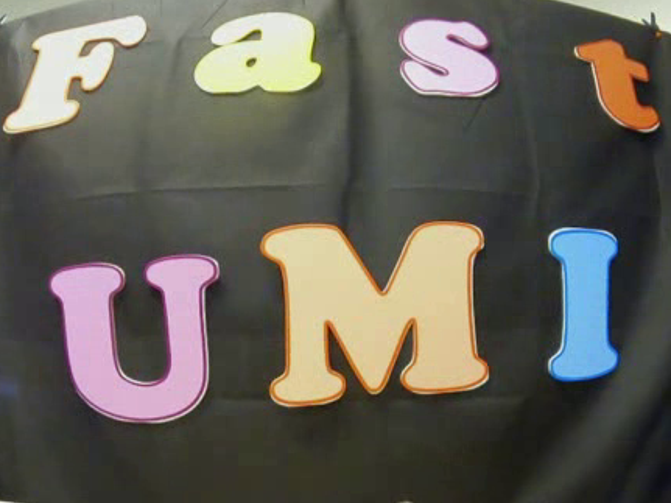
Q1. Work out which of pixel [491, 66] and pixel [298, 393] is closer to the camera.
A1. pixel [298, 393]

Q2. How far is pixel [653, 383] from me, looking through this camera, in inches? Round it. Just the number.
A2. 28

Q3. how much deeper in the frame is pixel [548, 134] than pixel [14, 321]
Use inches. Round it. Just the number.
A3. 5

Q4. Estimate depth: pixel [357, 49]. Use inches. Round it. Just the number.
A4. 35

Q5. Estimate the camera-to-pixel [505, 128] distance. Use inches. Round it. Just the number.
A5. 34

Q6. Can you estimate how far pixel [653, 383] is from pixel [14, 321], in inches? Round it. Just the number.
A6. 44

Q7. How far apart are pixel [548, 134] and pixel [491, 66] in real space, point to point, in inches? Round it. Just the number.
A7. 7

